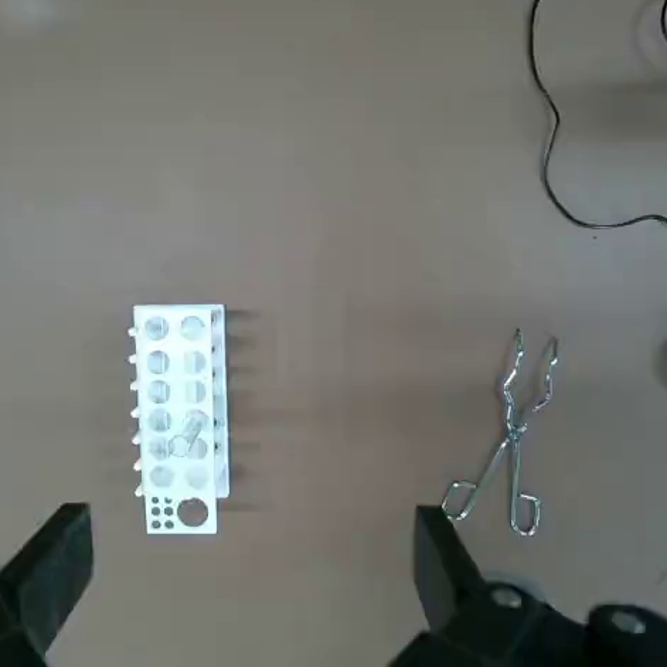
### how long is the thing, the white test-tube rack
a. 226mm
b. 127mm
a

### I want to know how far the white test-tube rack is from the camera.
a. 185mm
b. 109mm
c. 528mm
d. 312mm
c

